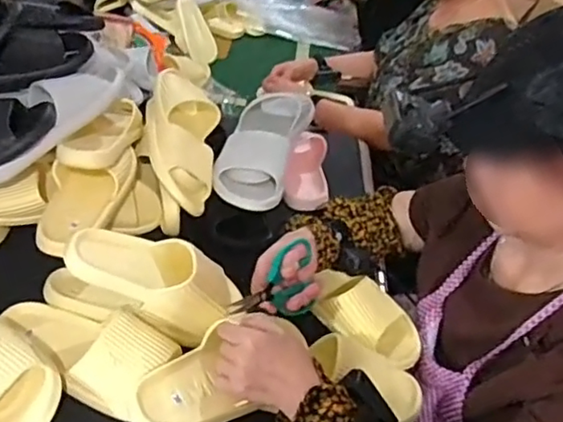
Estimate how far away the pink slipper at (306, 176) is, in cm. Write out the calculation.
Edges: (306, 131), (306, 211)
True size parallel to the image plane: about 14.5 cm
Size in pixels = 211 - 131 = 80 px
Focal length: about 600 px
Distance from the camera = focal length * true size / size in pixels = 600 * 14.5 / 80 = 108.8 cm
